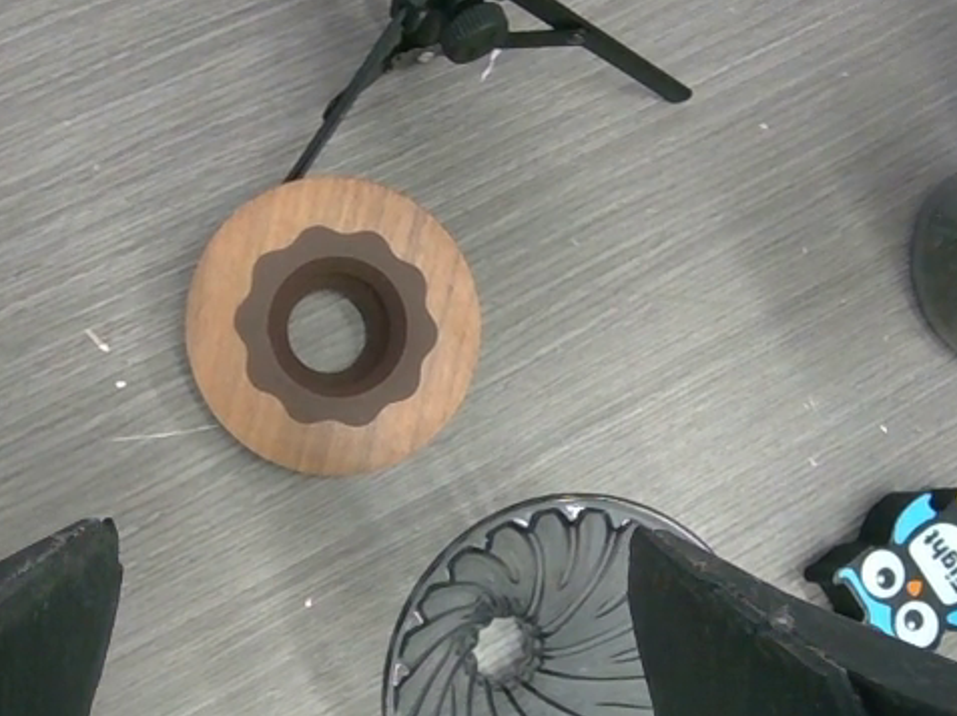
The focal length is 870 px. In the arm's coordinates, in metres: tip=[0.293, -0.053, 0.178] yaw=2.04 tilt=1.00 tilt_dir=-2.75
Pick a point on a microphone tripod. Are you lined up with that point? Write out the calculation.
Microphone tripod: pixel (470, 19)
Going straight down, the gripper lands at: (320, 541)
Gap right in the image ~ 0.041 m
Gap up in the image ~ 0.162 m
Image right, in the arm's axes = (cos(yaw), sin(yaw)) = (cos(2.04), sin(2.04)) = (-0.452, 0.892)
Image up, in the arm's axes = (-sin(yaw), cos(yaw)) = (-0.892, -0.452)
Move = gap right * image right + gap up * image up = 0.041 * (-0.452, 0.892) + 0.162 * (-0.892, -0.452) = (-0.163, -0.037) m
New position = tip + move = (0.293, -0.053) + (-0.163, -0.037) = (0.130, -0.090) m
Length of the move = sqrt((-0.163)**2 + (-0.037)**2) = 0.167 m
Lined up (within 0.02 m)? 0.167 >= 0.02, so no
